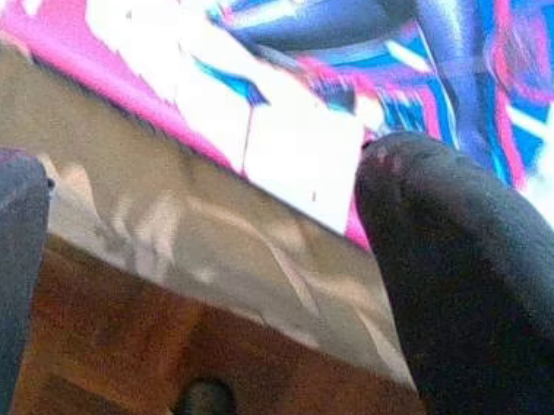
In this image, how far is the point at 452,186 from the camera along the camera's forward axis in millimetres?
76

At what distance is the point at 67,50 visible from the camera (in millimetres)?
221

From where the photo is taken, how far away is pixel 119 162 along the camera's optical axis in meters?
0.248

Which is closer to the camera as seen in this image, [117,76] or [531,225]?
[531,225]

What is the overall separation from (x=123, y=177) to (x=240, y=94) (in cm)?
6.5

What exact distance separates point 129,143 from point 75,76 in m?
0.035

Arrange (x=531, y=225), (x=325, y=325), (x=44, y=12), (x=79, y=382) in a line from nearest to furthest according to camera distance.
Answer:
(x=531, y=225), (x=44, y=12), (x=325, y=325), (x=79, y=382)

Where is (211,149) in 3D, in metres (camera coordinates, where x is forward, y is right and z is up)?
(0.228, -0.026, 0.022)

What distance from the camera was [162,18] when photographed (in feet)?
0.732

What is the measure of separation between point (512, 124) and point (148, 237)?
6.19 inches

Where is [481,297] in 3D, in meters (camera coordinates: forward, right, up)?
(0.070, 0.023, -0.010)

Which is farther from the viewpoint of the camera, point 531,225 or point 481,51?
point 481,51

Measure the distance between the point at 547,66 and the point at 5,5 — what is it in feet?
0.671

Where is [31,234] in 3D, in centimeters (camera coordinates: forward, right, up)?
(8.6, -3.8, -0.4)

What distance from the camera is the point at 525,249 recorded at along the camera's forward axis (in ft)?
0.219

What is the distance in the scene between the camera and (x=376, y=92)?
0.753 ft

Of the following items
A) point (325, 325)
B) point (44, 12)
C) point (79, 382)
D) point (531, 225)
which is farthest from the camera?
point (79, 382)

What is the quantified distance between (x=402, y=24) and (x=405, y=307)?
6.41 inches

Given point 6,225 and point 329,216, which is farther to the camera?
point 329,216

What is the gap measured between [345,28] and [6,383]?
18.8 centimetres

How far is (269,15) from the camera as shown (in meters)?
0.226

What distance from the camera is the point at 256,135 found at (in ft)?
0.751

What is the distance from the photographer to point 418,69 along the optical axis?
229 mm
